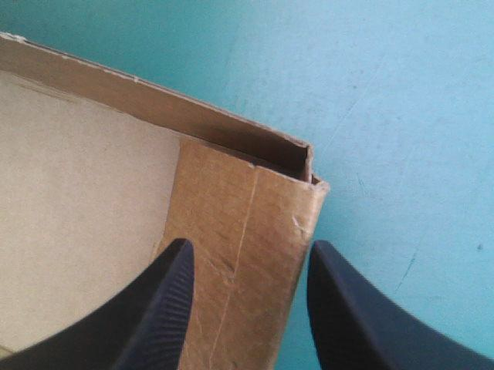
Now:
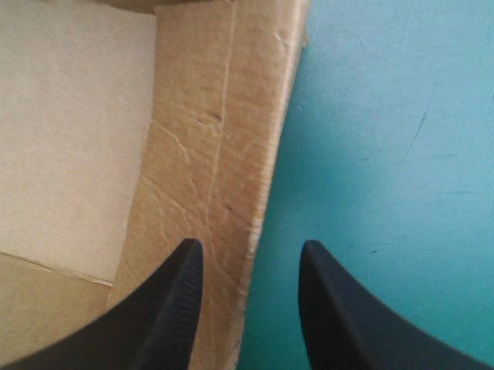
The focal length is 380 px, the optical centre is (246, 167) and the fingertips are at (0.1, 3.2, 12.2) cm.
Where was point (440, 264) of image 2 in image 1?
out of view
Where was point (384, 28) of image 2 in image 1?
[381, 170]
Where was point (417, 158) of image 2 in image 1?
[405, 295]
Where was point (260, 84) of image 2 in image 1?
[275, 257]
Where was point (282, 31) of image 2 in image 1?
[299, 217]
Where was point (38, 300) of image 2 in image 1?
out of view
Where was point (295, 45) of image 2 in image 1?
[310, 232]
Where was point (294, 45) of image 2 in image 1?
[309, 232]
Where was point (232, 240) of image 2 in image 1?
out of view
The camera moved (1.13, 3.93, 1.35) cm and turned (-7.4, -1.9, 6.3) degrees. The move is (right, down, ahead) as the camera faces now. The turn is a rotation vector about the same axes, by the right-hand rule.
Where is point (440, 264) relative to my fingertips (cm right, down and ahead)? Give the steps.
Match in image 1: out of view, so can't triangulate
Depth ≈ 22.0 cm
Right of the camera = (x − centre x) × depth ÷ focal length = (440 − 246) × 22.0 ÷ 380 = 11.2 cm
Down from the camera = (y − centre y) × depth ÷ focal length = (264 − 167) × 22.0 ÷ 380 = 5.6 cm
Offset = (right, down, depth) − fingertips = (11.2, 5.6, 22.0) − (0.1, 3.2, 12.2) = (11.1, 2.4, 9.8) cm
Would the fingertips close on that exact spot? no
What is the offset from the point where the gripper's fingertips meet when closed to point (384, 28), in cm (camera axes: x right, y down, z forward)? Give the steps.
Match in image 1: (381, 170)
Lens distortion: small
Corrected for the turn = (381, 170) rotated by (7.4, 1.9, -6.3) degrees = (394, 105)
Shift in y = 105 − 28 = 77 px
Pixels from centre = 105 − 167 = -62 px
Depth = (focal length × move down − pixels from centre × move ahead) ÷ shift = (380 × 3.93 − (-62) × 1.35) ÷ 77 = (1493.4 − (-83.7)) ÷ 77 = 1577.1 ÷ 77 = 20.5 cm
Right of the camera ≈ 7.3 cm
Down from the camera ≈ -7.3 cm
Offset = (right, down, depth) − fingertips = (7.3, -7.3, 20.5) − (0.1, 3.2, 12.2) = (7.2, -10.5, 8.3) cm
Would the fingertips close on that exact spot? no
